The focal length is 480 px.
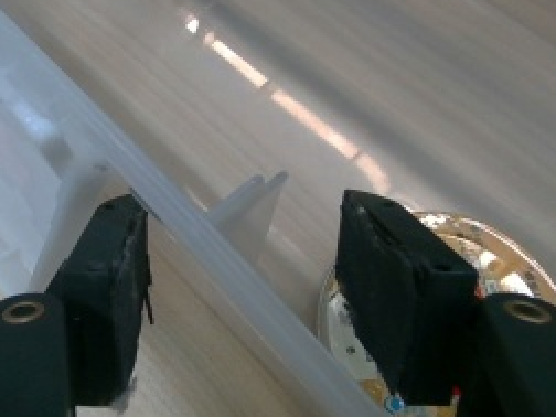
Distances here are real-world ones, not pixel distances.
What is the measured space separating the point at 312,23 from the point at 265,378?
0.145 meters

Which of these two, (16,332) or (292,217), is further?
(292,217)

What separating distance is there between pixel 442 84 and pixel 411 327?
153 mm

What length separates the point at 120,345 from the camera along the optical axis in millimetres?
70

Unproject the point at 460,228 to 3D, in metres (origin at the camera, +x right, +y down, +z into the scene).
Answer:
(0.056, 0.006, 0.163)

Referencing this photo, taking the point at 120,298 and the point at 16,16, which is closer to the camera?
the point at 120,298

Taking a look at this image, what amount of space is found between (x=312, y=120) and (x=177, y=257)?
0.075m

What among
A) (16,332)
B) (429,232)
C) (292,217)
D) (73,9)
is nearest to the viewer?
(16,332)

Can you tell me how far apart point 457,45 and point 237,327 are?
0.485ft

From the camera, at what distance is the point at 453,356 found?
0.077m

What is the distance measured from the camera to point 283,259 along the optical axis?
0.568 ft

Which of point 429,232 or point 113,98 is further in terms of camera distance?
point 113,98

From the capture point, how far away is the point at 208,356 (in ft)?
0.523

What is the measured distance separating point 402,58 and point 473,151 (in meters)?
0.047

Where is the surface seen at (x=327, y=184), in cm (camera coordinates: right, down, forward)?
(1.8, -0.9, 18.5)

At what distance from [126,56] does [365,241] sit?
150mm

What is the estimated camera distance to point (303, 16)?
0.688 feet

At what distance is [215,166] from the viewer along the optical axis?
0.597 ft

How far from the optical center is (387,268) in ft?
0.268

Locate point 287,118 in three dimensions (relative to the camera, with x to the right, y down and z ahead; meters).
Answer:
(0.003, -0.036, 0.192)

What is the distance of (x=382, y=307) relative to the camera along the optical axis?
0.084 metres

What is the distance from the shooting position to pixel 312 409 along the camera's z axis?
0.158 m

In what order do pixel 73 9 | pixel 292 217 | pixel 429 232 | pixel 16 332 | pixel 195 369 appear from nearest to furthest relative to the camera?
1. pixel 16 332
2. pixel 429 232
3. pixel 195 369
4. pixel 292 217
5. pixel 73 9
